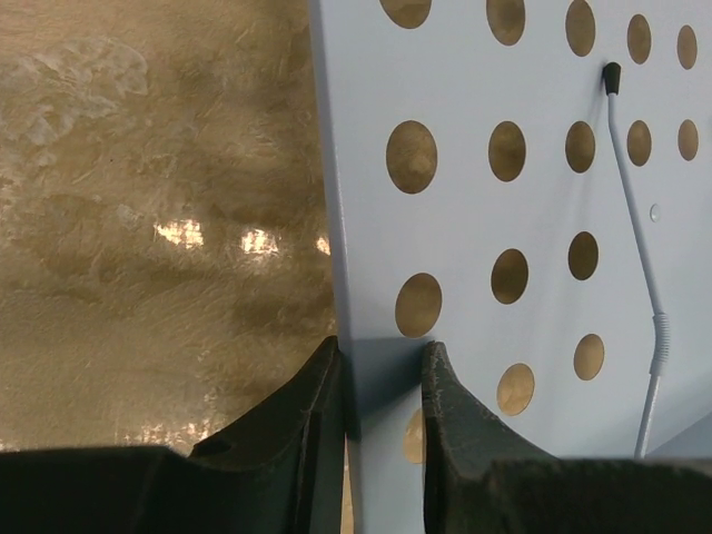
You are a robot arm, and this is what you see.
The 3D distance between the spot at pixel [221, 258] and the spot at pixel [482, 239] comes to 9.6 cm.
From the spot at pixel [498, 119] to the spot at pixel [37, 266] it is 15.4 cm.
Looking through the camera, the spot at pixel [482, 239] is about 15.8 cm away.
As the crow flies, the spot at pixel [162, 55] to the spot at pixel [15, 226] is 7.0 cm.
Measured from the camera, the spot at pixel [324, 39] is 12.3 cm away.
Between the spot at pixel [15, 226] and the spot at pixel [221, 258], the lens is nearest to the spot at pixel [15, 226].
